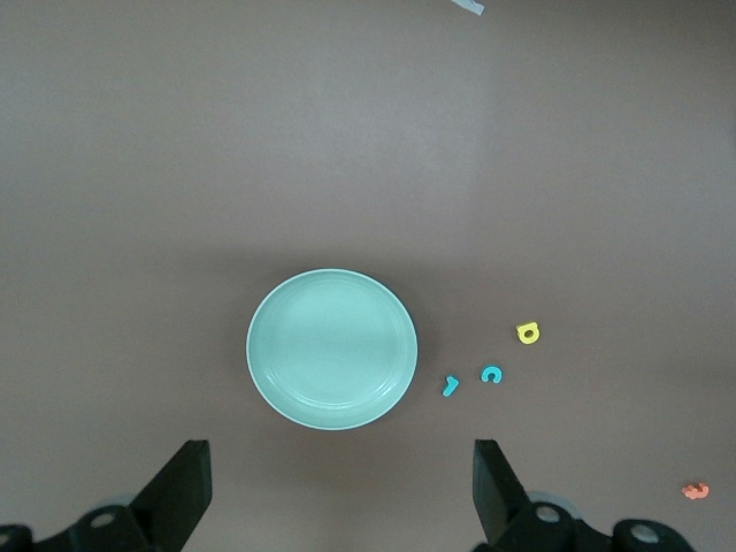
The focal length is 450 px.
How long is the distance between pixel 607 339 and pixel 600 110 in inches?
10.65

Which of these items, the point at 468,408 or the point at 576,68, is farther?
the point at 468,408

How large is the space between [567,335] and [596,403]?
0.102 m

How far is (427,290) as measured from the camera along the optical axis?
1.740ft

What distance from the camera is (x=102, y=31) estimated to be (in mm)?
463

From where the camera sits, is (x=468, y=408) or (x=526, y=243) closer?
(x=526, y=243)

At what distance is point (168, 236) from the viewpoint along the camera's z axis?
1.673ft

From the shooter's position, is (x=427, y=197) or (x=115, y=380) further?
(x=115, y=380)

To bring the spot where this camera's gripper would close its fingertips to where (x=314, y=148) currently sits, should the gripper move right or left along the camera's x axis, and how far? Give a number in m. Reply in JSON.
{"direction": "left", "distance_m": 0.053}

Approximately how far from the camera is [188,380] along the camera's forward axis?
1.795 feet

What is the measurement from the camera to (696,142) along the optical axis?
50.0 centimetres

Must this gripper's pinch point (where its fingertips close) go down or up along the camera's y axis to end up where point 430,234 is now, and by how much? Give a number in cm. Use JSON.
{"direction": "up", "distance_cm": 11.7}

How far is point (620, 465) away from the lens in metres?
0.584

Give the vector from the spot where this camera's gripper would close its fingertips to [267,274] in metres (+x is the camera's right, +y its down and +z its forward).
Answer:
(-0.111, -0.070, 0.357)

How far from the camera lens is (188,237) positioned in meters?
0.511

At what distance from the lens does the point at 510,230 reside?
0.518 metres

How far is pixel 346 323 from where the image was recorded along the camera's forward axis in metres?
0.534

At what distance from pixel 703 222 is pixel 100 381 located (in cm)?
75.0

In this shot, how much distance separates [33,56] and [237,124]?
8.66 inches

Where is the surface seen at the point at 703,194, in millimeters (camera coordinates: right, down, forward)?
(385, -100, 513)

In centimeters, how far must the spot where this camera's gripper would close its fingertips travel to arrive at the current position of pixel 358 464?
44.8

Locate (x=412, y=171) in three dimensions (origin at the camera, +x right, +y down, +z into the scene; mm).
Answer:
(46, -123, 501)

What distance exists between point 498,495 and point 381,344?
0.423 metres

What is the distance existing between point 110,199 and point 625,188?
0.586 meters

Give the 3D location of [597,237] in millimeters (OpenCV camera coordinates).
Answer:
(266, -51, 521)
